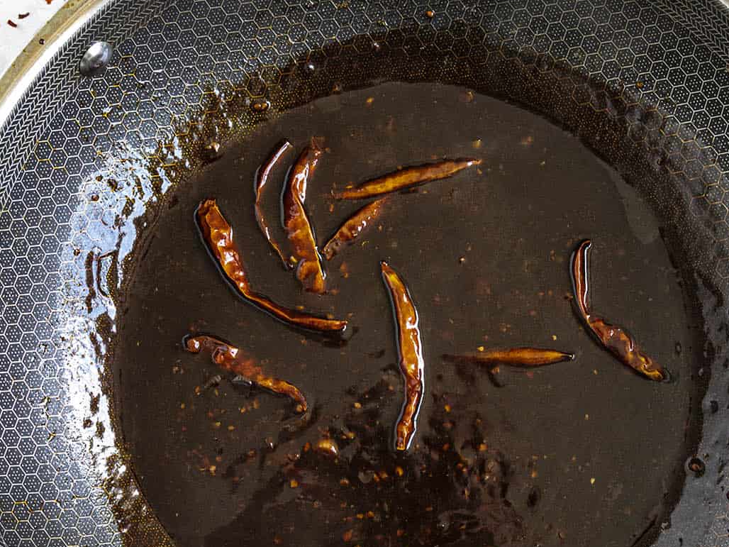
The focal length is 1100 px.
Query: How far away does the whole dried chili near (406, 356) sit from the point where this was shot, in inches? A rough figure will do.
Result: Around 16 inches.
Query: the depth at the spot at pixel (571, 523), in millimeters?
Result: Around 416 millimeters.
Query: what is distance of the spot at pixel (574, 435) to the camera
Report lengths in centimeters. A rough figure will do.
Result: Around 41 centimeters.
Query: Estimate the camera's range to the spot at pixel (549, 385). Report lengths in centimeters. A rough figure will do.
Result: Around 41 centimeters.
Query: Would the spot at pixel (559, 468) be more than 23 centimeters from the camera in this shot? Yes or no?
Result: Yes.
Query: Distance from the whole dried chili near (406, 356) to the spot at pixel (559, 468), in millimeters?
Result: Around 72 millimeters.
